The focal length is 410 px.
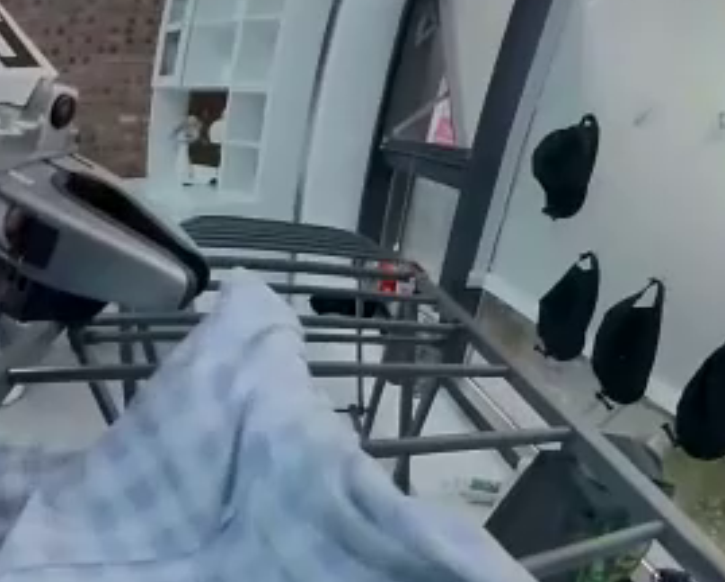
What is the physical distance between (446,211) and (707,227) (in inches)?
44.22

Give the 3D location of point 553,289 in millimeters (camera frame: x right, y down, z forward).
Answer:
(438, -20, 899)

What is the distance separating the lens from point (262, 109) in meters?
2.188

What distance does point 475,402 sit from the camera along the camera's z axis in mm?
1182

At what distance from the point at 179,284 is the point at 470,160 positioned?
3.695 ft

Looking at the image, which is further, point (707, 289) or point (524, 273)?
point (524, 273)

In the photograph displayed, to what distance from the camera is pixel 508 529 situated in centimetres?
60.9

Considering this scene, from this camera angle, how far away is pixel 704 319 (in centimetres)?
56.1

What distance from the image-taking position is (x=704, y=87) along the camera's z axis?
60.2 cm

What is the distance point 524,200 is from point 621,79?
39.9 centimetres

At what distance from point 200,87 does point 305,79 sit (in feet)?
2.004

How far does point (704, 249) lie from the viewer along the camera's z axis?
0.578 metres

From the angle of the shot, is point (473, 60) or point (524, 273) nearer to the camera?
point (524, 273)

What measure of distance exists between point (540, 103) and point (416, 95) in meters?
0.919

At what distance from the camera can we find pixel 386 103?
190.0cm

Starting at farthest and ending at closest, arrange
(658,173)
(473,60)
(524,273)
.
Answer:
(473,60) > (524,273) > (658,173)

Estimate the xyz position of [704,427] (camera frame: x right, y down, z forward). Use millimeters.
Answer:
(561, 199, 493)

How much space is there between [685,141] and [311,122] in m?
1.759

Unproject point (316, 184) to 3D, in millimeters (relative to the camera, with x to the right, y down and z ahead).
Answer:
(-217, -491, 2020)

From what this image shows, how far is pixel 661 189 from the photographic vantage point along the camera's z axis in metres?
0.681

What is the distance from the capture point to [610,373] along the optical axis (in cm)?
70.7

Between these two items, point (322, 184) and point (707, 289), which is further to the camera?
point (322, 184)

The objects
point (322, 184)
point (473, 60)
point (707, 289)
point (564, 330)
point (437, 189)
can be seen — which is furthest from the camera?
point (322, 184)
